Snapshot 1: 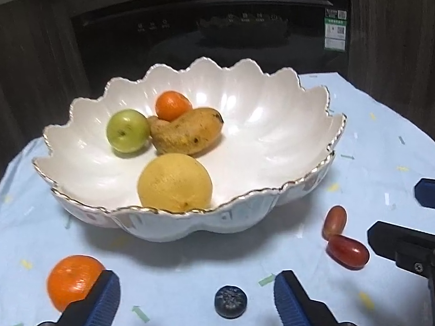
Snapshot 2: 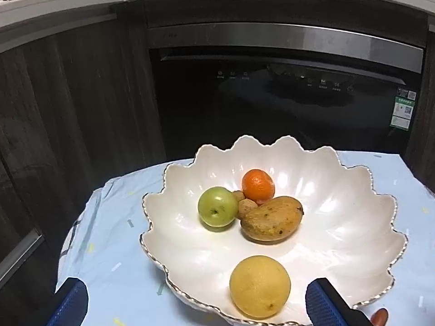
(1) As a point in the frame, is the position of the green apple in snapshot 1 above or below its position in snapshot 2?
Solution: above
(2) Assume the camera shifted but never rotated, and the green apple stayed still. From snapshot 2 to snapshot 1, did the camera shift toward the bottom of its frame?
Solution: yes
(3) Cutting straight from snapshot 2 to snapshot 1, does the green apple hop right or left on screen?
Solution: left
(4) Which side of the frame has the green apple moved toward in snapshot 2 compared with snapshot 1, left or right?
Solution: right
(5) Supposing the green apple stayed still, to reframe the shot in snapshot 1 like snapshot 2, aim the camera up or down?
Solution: up
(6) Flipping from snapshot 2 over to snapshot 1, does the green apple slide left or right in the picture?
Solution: left
